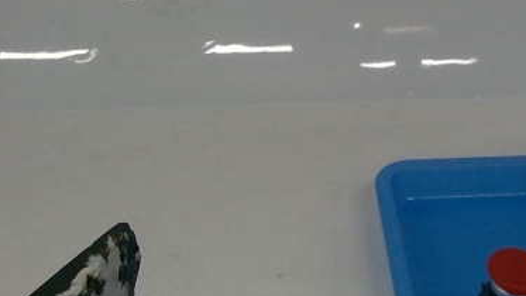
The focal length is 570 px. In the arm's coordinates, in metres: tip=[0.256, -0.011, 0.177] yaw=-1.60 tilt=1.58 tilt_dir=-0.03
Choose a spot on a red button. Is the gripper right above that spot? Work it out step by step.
Red button: at (516, 271)
Spot straight below the gripper: below the image
Offset right in the image ≈ 0.110 m
Offset up in the image ≈ 0.181 m
Image right, in the arm's axes = (cos(yaw), sin(yaw)) = (cos(-1.60), sin(-1.60)) = (-0.029, -1.000)
Image up, in the arm's axes = (-sin(yaw), cos(yaw)) = (1.000, -0.029)
Move = offset right × image right + offset up × image up = 0.110 × (-0.029, -1.000) + 0.181 × (1.000, -0.029) = (0.178, -0.115) m
Target = tip + move = (0.256, -0.011) + (0.178, -0.115) = (0.434, -0.126) m
Length of the move = √(0.178² + (-0.115)²) = 0.212 m
Lined up (within 0.02 m)? 0.212 ≥ 0.02, so no
